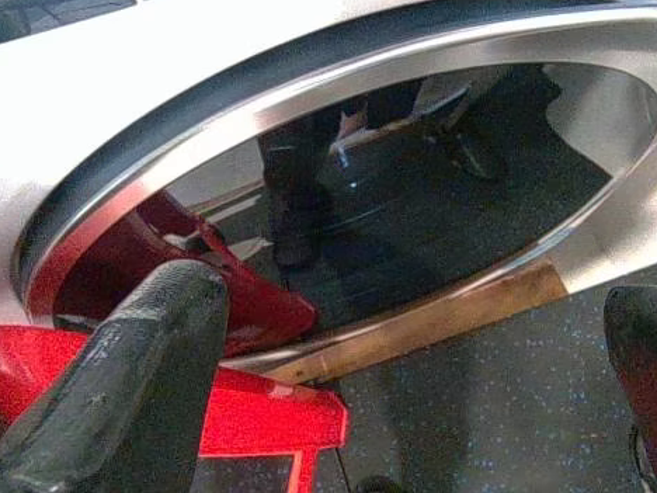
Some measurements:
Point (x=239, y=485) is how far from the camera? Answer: Roughly 64.4 centimetres
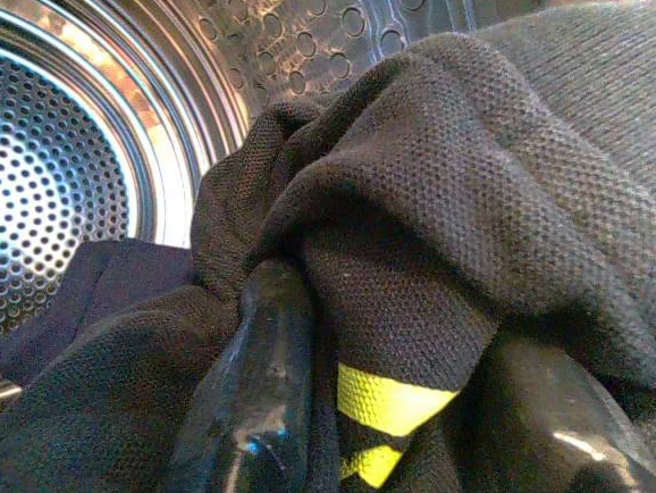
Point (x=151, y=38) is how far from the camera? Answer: Roughly 47.7 centimetres
